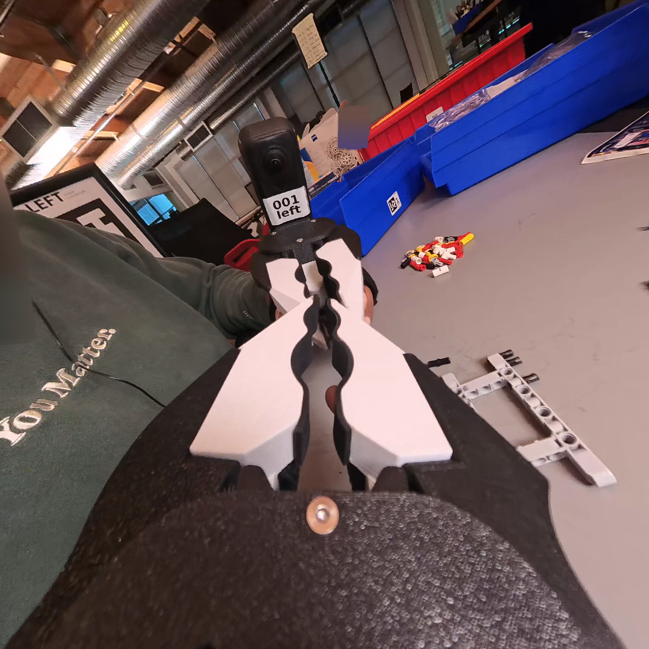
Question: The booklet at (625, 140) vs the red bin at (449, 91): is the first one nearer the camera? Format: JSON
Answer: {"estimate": true}

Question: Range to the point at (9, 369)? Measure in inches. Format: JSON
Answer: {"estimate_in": 7.5}

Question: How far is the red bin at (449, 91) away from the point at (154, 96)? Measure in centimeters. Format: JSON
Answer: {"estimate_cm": 571.6}

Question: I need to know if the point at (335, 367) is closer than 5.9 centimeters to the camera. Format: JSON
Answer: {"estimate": false}

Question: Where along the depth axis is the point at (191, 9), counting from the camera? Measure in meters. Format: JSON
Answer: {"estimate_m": 2.694}

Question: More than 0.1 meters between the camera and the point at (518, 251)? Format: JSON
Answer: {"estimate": true}

